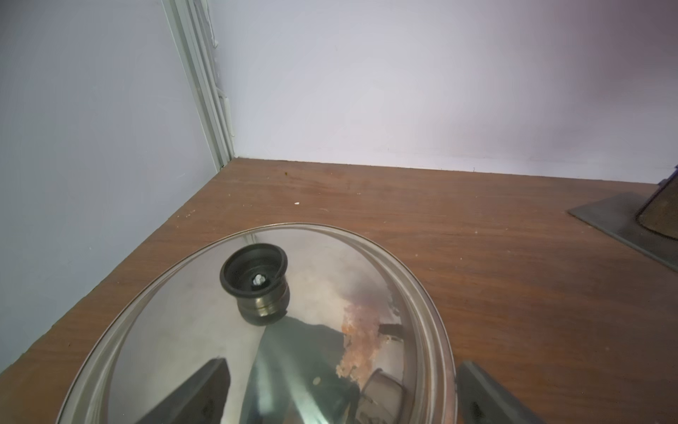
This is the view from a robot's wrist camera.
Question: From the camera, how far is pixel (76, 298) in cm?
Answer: 27.6 centimeters

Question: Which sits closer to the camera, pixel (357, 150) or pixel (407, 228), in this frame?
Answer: pixel (407, 228)

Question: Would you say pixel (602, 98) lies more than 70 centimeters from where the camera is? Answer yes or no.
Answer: no

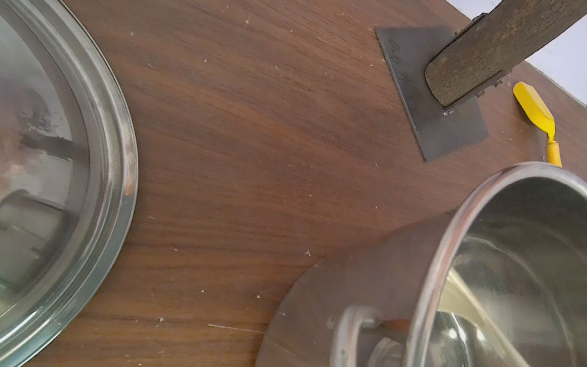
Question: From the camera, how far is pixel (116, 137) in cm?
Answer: 24.1 centimeters

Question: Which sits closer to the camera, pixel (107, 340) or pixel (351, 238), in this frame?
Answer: pixel (107, 340)

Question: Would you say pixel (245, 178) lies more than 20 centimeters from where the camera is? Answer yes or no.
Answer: yes

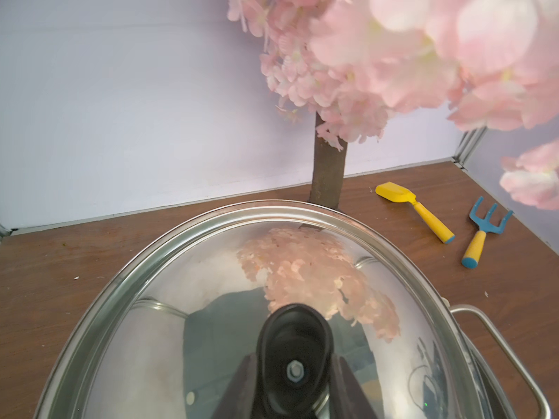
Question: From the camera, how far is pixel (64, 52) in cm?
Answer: 38.8 centimeters

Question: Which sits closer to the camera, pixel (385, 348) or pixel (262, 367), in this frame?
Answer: pixel (262, 367)

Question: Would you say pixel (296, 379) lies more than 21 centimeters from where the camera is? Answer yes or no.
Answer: no

